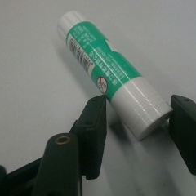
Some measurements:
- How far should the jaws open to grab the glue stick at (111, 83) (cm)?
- 2.0 centimetres
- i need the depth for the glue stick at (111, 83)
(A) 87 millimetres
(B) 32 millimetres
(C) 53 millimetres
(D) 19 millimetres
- (A)
